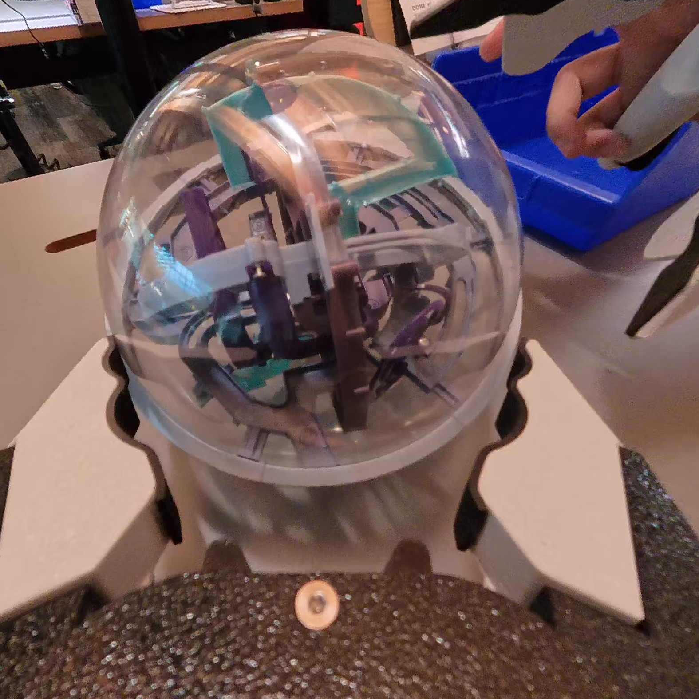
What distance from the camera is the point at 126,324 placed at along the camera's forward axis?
101 mm

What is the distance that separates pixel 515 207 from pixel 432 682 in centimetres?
12.0

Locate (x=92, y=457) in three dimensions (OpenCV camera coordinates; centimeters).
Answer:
(-5.5, 2.3, 7.1)

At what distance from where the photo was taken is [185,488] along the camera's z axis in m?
0.168

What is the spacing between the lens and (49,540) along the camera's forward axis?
0.183ft

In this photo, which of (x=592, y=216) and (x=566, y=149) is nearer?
(x=566, y=149)

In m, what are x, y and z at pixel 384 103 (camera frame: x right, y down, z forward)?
(0.009, -0.068, 0.103)

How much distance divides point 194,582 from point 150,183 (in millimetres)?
101

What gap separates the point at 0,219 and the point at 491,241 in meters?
0.442

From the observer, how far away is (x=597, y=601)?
5.7 centimetres

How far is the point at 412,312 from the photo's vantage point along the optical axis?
0.331ft

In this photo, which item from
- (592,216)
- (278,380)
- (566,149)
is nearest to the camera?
(278,380)

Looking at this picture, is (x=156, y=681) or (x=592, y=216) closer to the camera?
(x=156, y=681)

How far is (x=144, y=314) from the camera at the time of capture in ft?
0.321

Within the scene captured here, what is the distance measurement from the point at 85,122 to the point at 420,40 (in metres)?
3.207

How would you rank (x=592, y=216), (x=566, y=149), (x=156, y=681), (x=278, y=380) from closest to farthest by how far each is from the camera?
(x=156, y=681) → (x=278, y=380) → (x=566, y=149) → (x=592, y=216)

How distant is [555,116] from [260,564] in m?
0.266

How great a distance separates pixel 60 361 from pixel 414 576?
9.96 inches

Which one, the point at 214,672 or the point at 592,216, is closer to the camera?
the point at 214,672

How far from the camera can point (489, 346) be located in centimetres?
11.6

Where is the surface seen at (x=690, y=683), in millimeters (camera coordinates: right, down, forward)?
(44, 43, 49)

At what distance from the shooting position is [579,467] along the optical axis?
7.9cm

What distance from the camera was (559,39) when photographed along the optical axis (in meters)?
0.174
